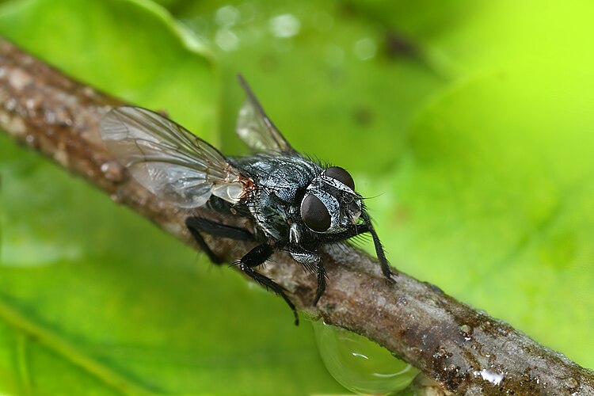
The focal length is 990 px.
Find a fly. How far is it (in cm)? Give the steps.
Position in the image: (245, 188)
Edges: (102, 121), (392, 273)
Apparent span = √((392 - 102)² + (273 - 121)²) = 327 px
True span ≈ 1.2 cm
Distance from the camera = focal length × true span / apparent span = 990 × 1.2 / 327 = 3.6 cm
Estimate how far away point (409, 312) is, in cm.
3.3
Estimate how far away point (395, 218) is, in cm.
4.2
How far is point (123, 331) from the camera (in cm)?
4.1
